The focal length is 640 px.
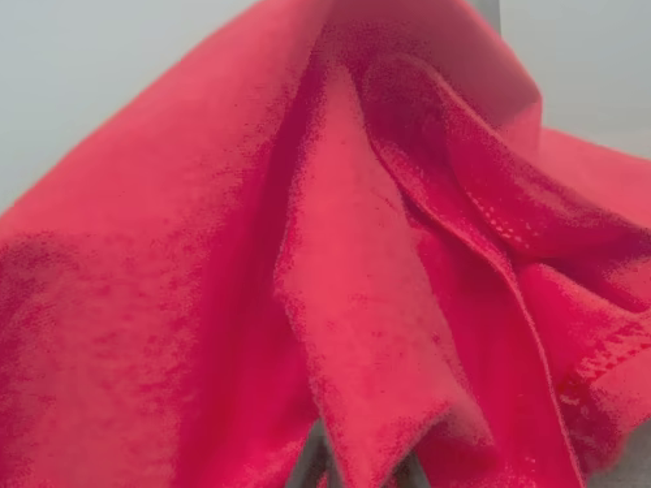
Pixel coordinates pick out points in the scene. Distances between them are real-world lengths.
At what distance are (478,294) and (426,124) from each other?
1.47 inches

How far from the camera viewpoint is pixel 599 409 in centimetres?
13.4

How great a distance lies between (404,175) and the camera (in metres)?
0.137

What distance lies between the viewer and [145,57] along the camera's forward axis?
2.243 feet

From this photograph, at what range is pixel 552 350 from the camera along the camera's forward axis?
0.141m

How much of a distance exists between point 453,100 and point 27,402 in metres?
0.103

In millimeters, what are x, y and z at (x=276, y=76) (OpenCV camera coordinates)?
(-9, -29, 121)

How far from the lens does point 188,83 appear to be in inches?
4.83

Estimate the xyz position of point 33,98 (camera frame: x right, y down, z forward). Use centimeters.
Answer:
(-31.3, -15.1, 73.8)

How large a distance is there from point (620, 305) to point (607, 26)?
0.501 metres

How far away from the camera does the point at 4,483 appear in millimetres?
129

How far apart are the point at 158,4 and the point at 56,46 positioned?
125 mm

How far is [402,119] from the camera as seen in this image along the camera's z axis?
14.0 cm

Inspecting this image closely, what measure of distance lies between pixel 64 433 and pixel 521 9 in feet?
1.849

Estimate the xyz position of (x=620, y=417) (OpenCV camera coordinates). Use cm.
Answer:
(6.3, 3.6, 13.1)

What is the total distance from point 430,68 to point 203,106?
0.155 ft

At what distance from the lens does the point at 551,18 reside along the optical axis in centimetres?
58.6

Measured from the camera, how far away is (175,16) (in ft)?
2.151
